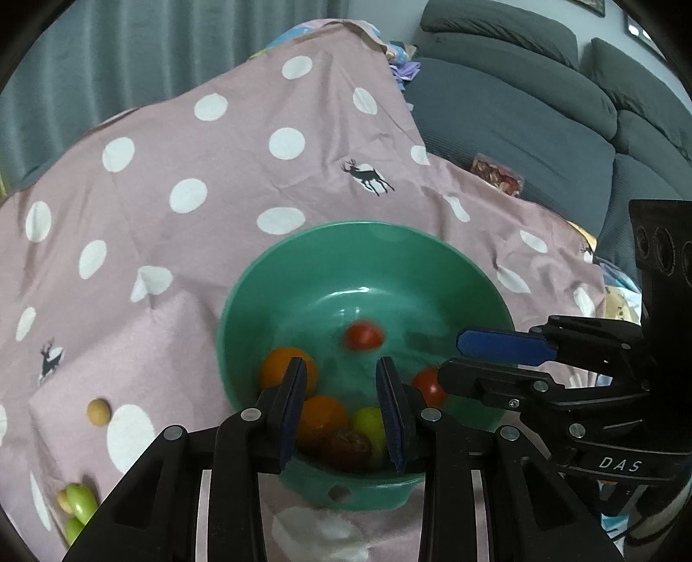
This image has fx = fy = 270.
Please report the distance between the lens and the green bowl @ 367,226. In centimeters, please.
23.2 centimeters.
Guess how far the grey sofa @ 519,108 is from the lens. In centimeters, please.
44.8 centimeters.
point 233,311 or point 418,217 nearer to camera
Point 233,311.
What's the distance to point 248,276 from the camera position in centimeters?
18.8 centimeters.
Distance from the green bowl @ 367,226 to the grey sofa @ 519,108 in centimeters?
64.0 centimeters.
